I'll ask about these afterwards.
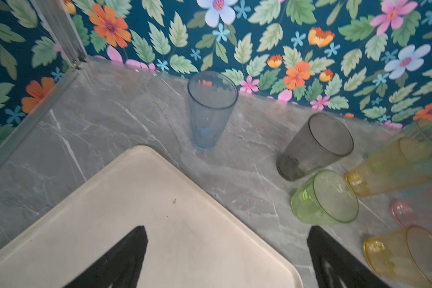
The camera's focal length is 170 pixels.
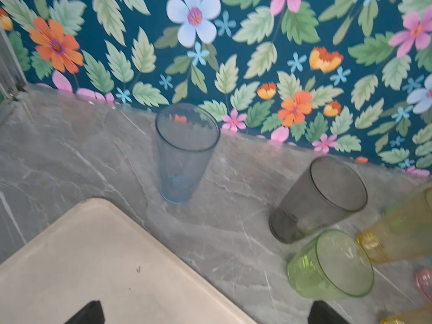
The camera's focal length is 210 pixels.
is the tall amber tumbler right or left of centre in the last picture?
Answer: right
